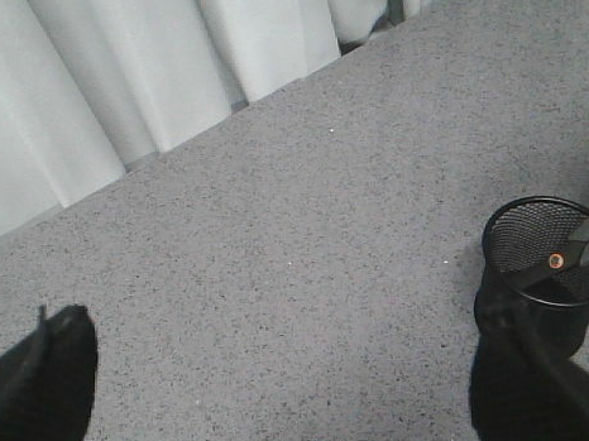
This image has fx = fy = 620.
Compare the point at [321, 369] with the point at [99, 180]: which one is closer to the camera? Answer: Out of the point at [321, 369] and the point at [99, 180], closest to the camera is the point at [321, 369].
Compare the point at [288, 287] with the point at [138, 134]: which one is closer to the camera? Answer: Out of the point at [288, 287] and the point at [138, 134], closest to the camera is the point at [288, 287].
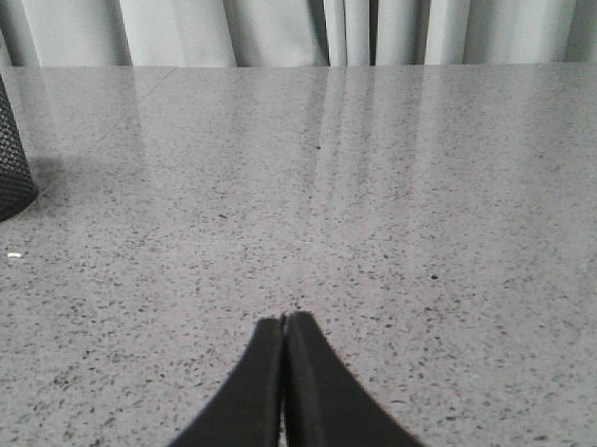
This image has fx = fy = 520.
Compare the point at [161, 25] with the point at [386, 336]: which one is closer to the camera? Answer: Out of the point at [161, 25] and the point at [386, 336], closest to the camera is the point at [386, 336].
Compare the point at [452, 16] with the point at [211, 342]: which one is closer to the camera? Answer: Out of the point at [452, 16] and the point at [211, 342], closest to the camera is the point at [211, 342].
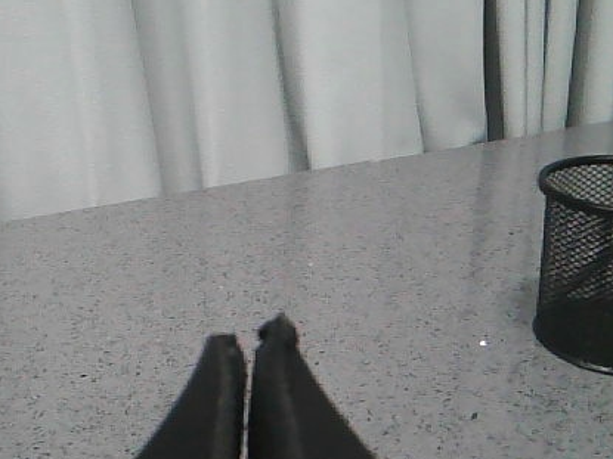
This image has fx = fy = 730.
Compare the point at [142, 440] with the point at [302, 30]: which one is closer to the camera? Answer: Out of the point at [142, 440] and the point at [302, 30], closest to the camera is the point at [142, 440].
